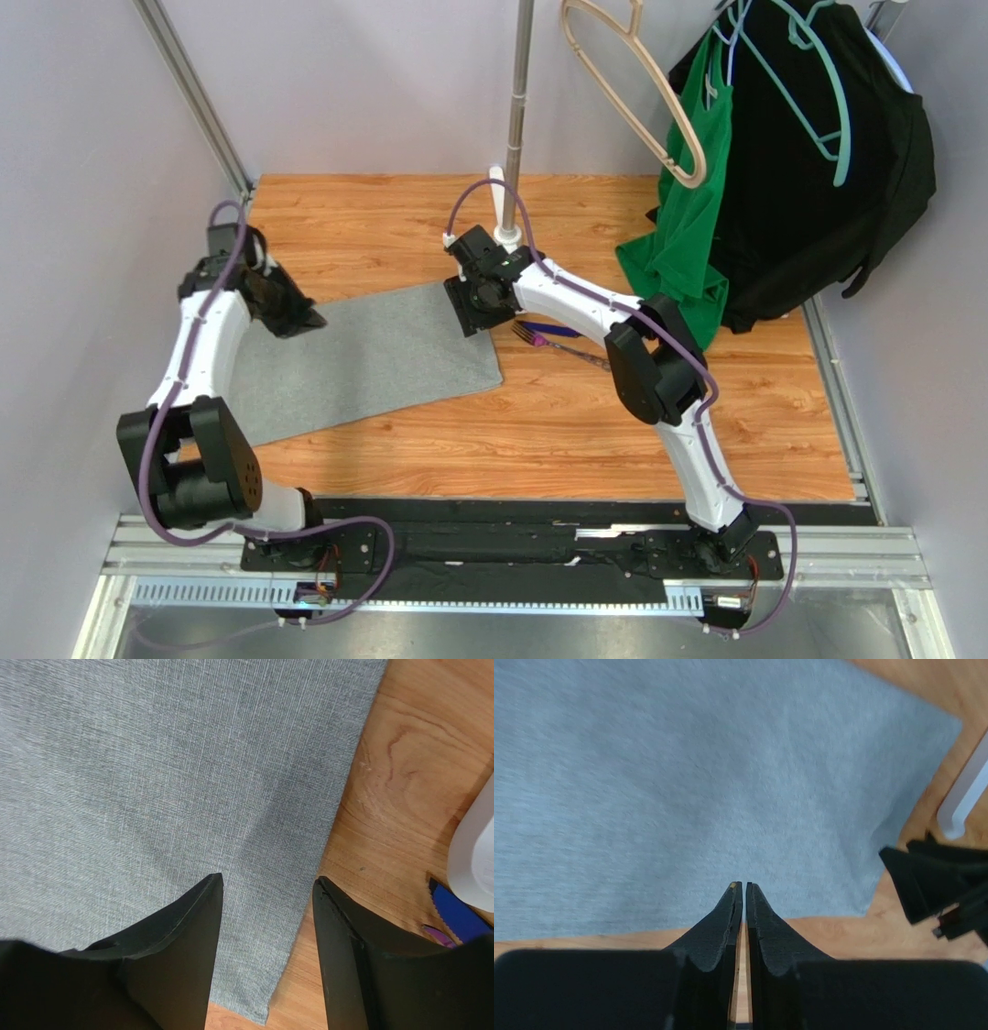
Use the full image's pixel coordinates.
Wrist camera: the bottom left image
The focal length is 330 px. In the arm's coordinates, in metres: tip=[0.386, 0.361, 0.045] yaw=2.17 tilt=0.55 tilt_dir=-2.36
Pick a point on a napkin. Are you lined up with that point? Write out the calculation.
Napkin: at (134, 775)
Where the gripper would land: (270, 861)
Offset right in the image ≈ -0.066 m
Offset up in the image ≈ 0.044 m
Image right, in the arm's axes = (cos(yaw), sin(yaw)) = (cos(2.17), sin(2.17)) = (-0.564, 0.826)
Image up, in the arm's axes = (-sin(yaw), cos(yaw)) = (-0.826, -0.564)
Move = offset right × image right + offset up × image up = -0.066 × (-0.564, 0.826) + 0.044 × (-0.826, -0.564) = (0.001, -0.079) m
New position = tip + move = (0.386, 0.361) + (0.001, -0.079) = (0.387, 0.282) m
Length of the move = √(0.001² + (-0.079)²) = 0.079 m
Lined up (within 0.02 m)? 0.079 ≥ 0.02, so no
